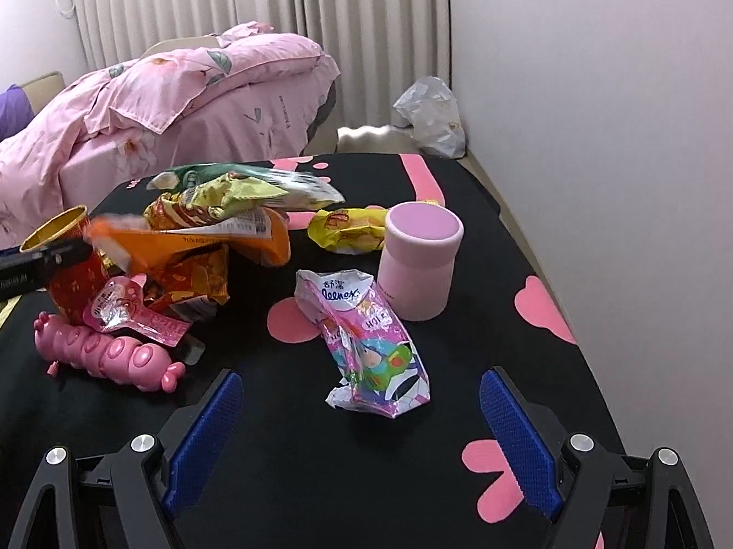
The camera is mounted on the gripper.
Relative to the camera, where is the balled yellow wrapper? Axes are x right, y forward, z up; units are meters. Answer: (-0.012, 0.269, 0.042)
Determine the 3D coordinates of the smooth matte pink tumbler in the camera frame, defined as x right, y forward, z up, and express them in meters. Answer: (0.034, 0.201, 0.014)
Could you estimate the x, y, z coordinates of the tissue pack relative to the camera? I'd like them in meters, and the axes are x right, y forward, z up. Answer: (0.006, 0.186, -0.033)
